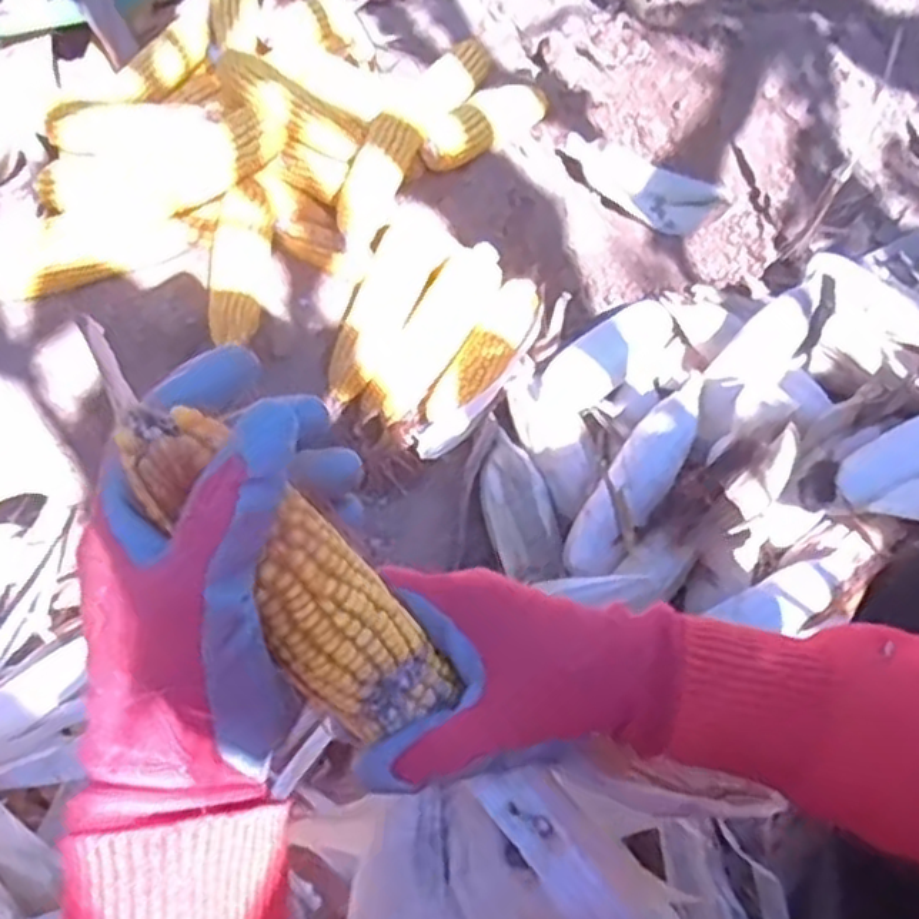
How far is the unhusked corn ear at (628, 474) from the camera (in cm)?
79.6
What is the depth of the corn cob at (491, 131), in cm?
95.2
